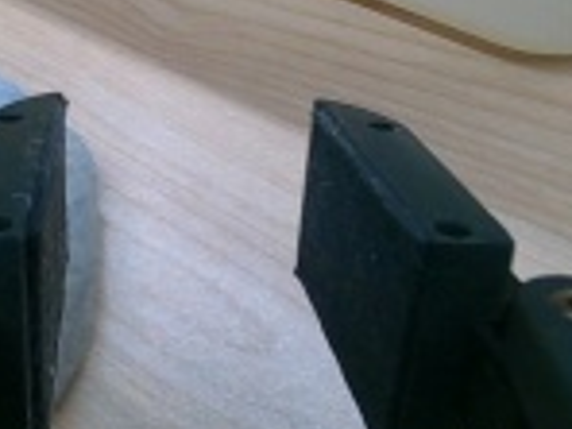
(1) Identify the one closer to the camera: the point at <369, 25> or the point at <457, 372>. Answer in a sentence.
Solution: Measured from the camera, the closer of the point at <369, 25> and the point at <457, 372> is the point at <457, 372>.
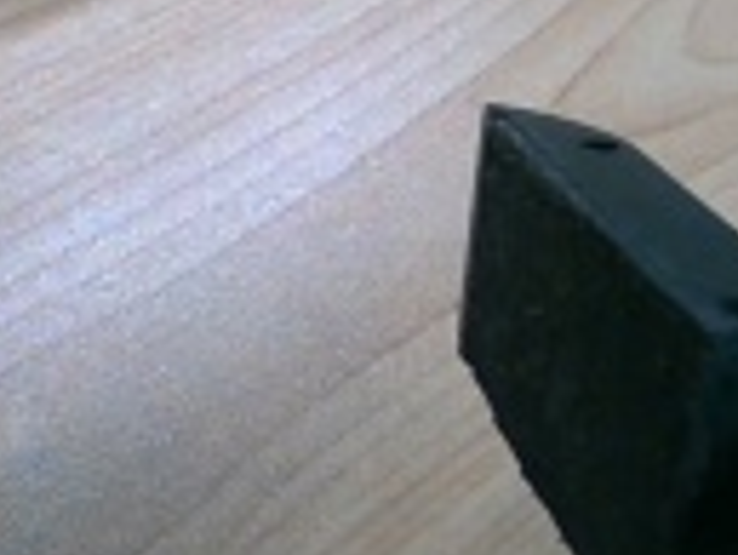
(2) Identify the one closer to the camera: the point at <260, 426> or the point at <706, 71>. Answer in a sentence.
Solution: Measured from the camera, the closer of the point at <260, 426> and the point at <706, 71> is the point at <260, 426>.
